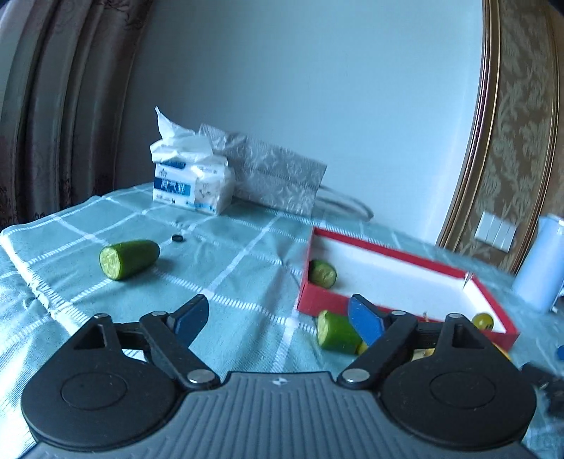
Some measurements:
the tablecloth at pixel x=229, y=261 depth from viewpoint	318 millimeters.
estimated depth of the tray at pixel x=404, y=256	415 millimeters.
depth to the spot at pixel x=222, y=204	457 millimeters.
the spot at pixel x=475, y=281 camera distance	374 millimeters.
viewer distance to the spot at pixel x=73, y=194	707 millimeters.
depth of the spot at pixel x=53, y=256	213 millimeters.
